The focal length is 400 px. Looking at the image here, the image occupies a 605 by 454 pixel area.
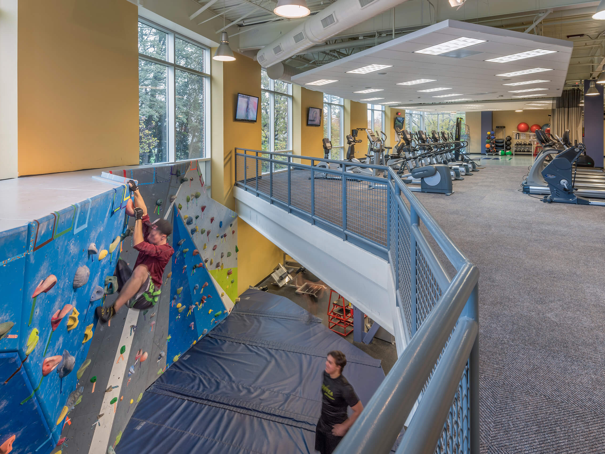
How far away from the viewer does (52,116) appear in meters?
5.18

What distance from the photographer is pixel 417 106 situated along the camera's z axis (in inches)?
696

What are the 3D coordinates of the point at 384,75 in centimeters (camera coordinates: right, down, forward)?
(181, -332, 865)

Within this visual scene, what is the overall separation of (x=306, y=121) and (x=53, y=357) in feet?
36.7

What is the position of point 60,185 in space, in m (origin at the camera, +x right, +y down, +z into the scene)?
(-2.31, -0.39, 3.82)

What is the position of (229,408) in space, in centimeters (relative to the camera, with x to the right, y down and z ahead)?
(-102, 255, 559)

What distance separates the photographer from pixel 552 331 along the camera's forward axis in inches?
92.7

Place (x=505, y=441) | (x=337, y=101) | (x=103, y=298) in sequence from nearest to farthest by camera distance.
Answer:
(x=505, y=441) < (x=103, y=298) < (x=337, y=101)

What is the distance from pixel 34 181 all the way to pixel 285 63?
902cm

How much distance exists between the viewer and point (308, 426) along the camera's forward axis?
16.9 feet

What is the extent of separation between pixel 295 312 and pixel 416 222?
7.05 meters

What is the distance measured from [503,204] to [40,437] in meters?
6.77

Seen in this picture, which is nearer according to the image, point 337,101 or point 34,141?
point 34,141

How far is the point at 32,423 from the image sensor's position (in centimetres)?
274

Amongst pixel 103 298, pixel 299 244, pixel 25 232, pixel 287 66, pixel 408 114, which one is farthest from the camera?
pixel 408 114

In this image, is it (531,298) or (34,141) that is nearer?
(531,298)

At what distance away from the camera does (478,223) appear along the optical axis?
206 inches

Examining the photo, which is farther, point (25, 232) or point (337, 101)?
point (337, 101)

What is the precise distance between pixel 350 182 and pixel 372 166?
1497 mm

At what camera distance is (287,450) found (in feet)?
15.6

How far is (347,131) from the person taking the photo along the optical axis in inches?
644

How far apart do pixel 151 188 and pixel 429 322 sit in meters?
5.52

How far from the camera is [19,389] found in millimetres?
2485
